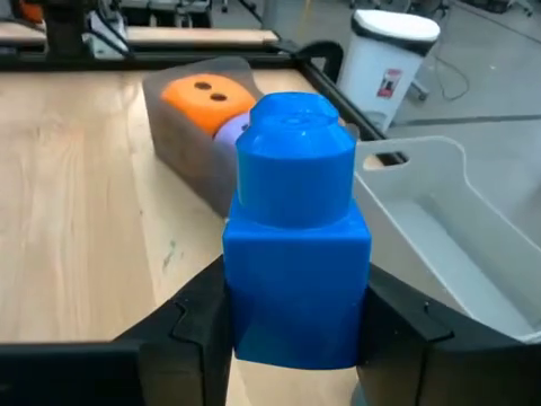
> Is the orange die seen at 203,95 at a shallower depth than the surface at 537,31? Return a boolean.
true
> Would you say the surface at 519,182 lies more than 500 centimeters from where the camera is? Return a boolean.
false
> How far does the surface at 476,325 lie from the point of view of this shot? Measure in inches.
approximately 2.5 inches
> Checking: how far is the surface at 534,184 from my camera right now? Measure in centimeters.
approximately 214.0 centimeters
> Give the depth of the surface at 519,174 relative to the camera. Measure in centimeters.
approximately 219.5 centimeters
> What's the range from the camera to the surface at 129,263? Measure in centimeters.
approximately 29.4 centimeters
